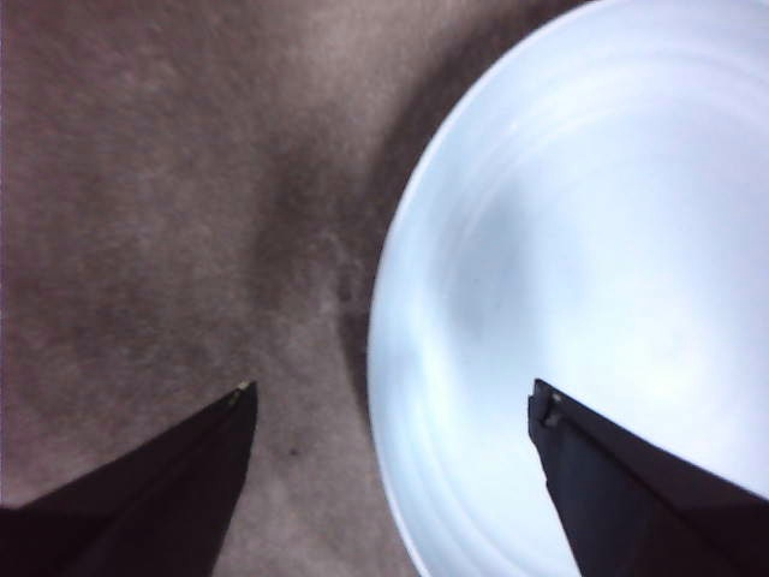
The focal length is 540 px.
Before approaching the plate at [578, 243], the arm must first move 5.8 cm right and 2.5 cm up.
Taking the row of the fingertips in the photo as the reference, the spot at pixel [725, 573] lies below it.
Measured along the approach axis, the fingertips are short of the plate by 5.2 cm.
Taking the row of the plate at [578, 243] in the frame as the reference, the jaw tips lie below it.
